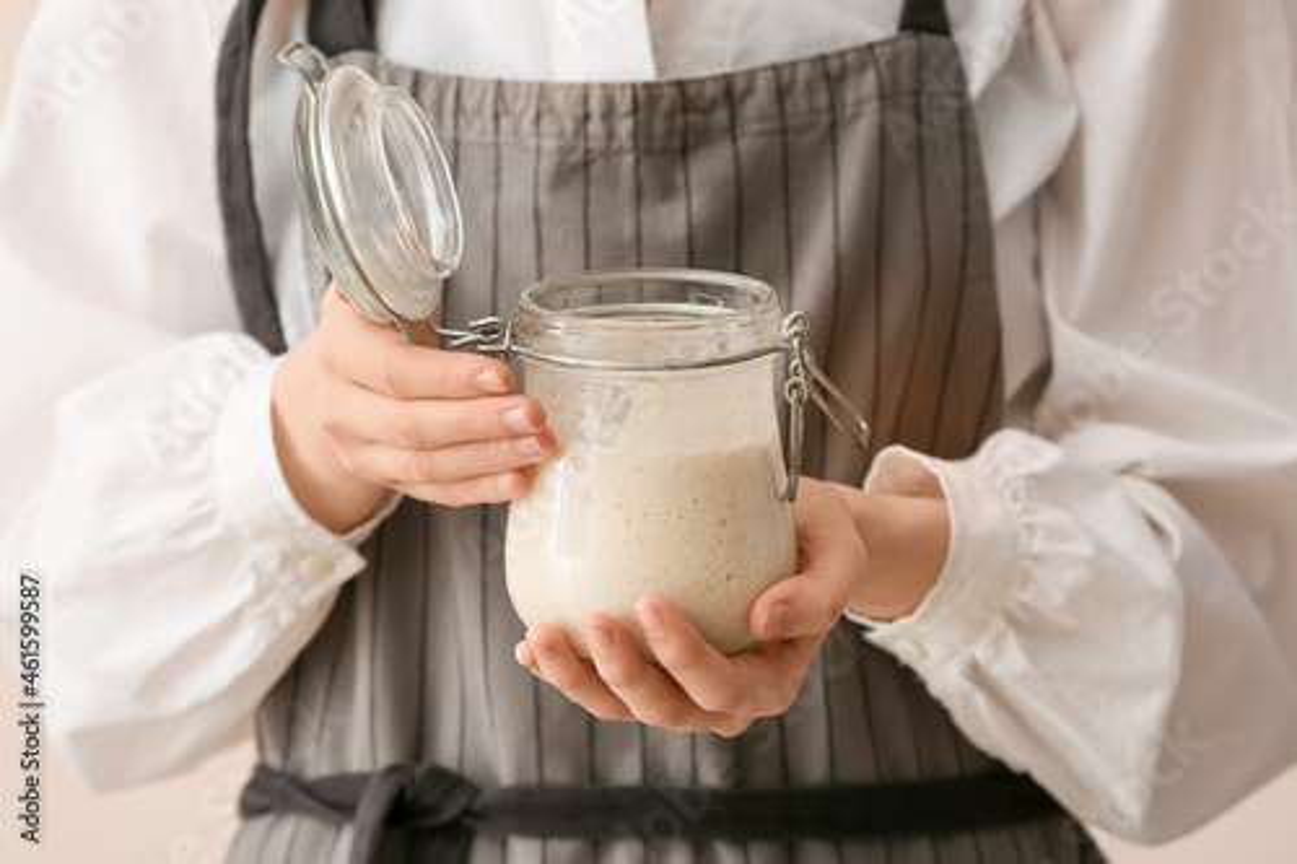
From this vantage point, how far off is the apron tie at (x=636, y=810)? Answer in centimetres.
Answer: ~89.9 cm
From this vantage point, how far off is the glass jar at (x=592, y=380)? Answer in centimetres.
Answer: ~69.3 cm
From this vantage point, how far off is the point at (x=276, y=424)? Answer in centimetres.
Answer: ~88.2 cm
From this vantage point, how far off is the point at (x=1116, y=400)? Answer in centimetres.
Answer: ~95.2 cm
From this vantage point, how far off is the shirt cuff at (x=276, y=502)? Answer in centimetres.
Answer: ~88.7 cm
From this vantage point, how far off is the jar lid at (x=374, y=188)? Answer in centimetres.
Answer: ~68.7 cm
